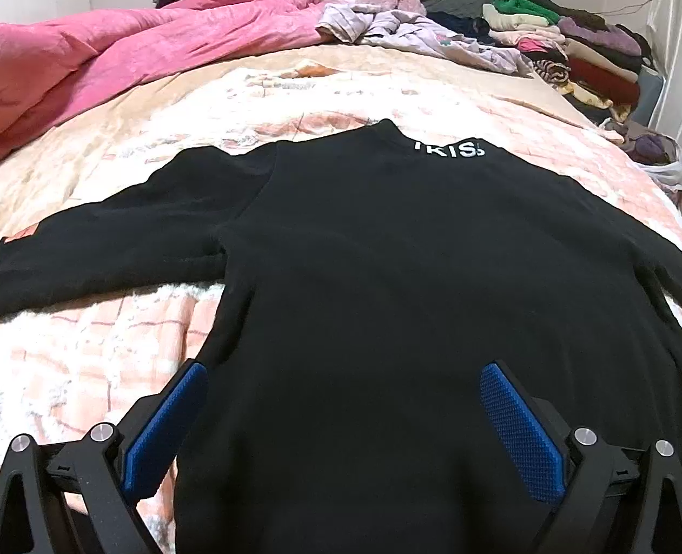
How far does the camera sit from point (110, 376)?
Looking through the camera, point (110, 376) is about 0.159 m away.
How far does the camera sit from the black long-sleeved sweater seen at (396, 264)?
Looking through the camera, the black long-sleeved sweater seen at (396, 264) is about 0.220 m away.
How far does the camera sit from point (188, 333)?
Looking through the camera, point (188, 333) is about 0.186 m away.
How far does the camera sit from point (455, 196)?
Looking through the camera, point (455, 196) is about 0.282 m away.
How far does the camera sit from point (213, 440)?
Looking through the camera, point (213, 440) is about 0.141 m away.
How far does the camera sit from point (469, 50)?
Looking through the camera, point (469, 50) is about 0.804 m away.
